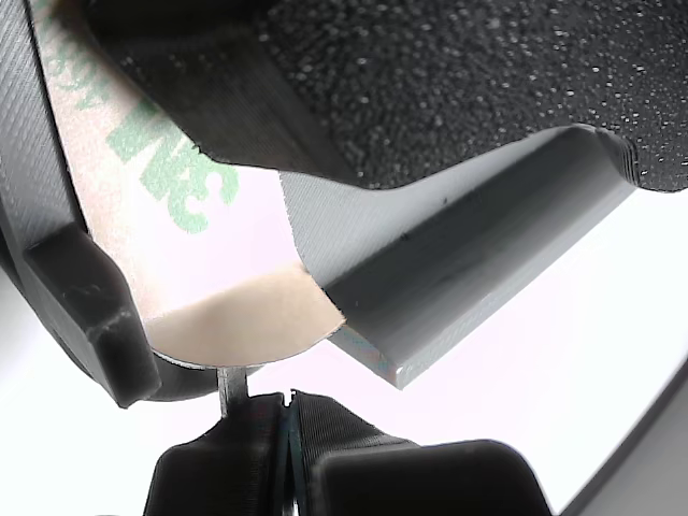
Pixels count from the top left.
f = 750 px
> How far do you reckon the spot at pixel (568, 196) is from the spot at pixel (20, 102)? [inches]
4.6 inches
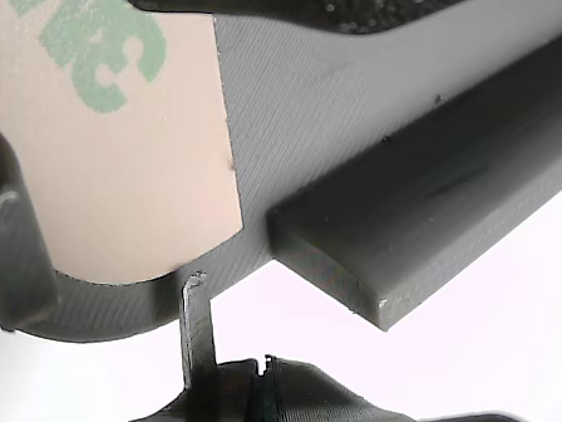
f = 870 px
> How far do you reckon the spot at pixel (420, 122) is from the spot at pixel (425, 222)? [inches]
0.9 inches
